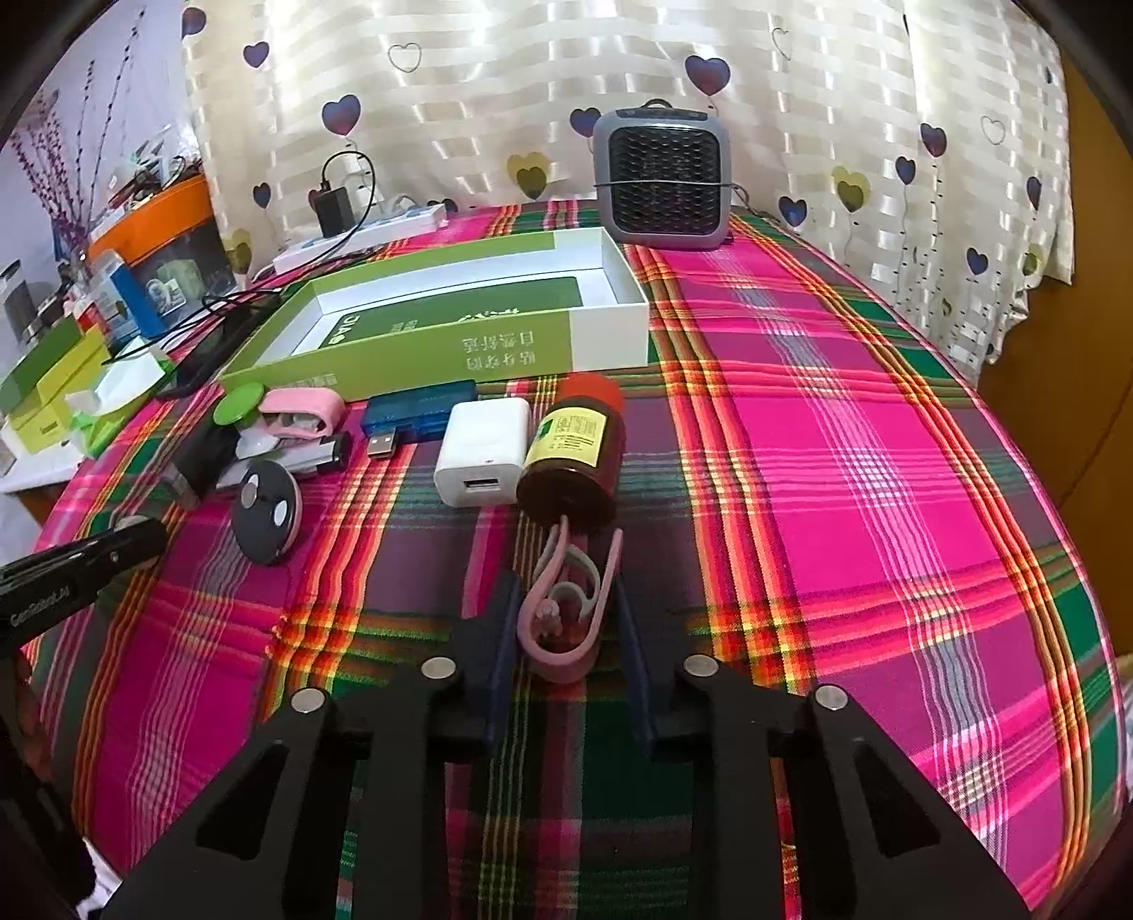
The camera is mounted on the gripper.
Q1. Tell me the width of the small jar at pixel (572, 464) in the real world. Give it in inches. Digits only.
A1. 1.1

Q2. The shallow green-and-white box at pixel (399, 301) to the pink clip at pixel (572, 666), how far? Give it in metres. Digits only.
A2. 0.298

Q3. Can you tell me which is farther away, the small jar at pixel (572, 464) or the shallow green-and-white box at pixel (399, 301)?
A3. shallow green-and-white box

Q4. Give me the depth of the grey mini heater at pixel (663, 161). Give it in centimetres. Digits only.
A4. 28.2

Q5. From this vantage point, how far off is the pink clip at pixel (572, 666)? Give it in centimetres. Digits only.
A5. 10.3

